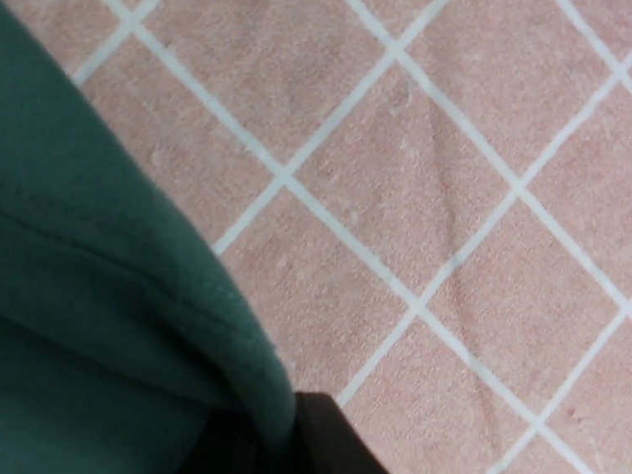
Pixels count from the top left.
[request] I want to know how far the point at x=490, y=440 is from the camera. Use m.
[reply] 0.20 metres.
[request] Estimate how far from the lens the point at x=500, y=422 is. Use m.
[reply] 0.20 metres.
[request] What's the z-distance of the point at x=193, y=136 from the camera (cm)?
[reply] 17 centimetres.
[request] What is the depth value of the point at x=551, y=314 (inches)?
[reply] 8 inches.
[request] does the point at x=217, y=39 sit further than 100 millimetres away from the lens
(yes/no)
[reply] Yes.
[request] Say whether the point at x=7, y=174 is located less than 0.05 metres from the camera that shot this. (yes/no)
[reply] No.
